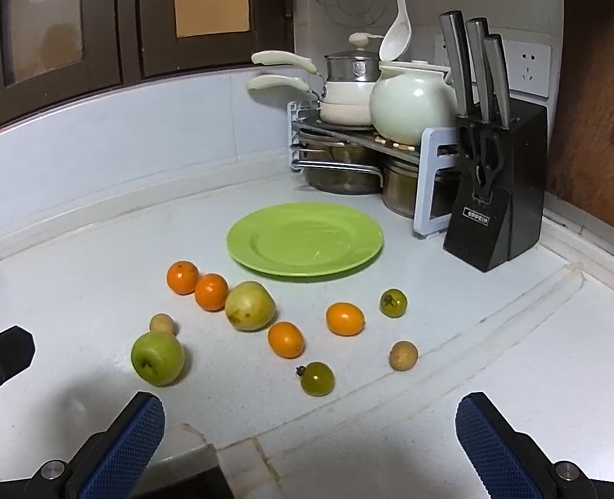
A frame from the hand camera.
Looking at point 465,288 and point 140,100, what sits nearer the lens is point 465,288.
Point 261,8 has a depth from the camera of 0.69 metres.
Of point 420,407 and point 136,210, the one with the larger depth is point 136,210.
The scene depth at point 351,153 is 0.64 metres.
Looking through the camera, point 603,206 is about 0.38 metres away.
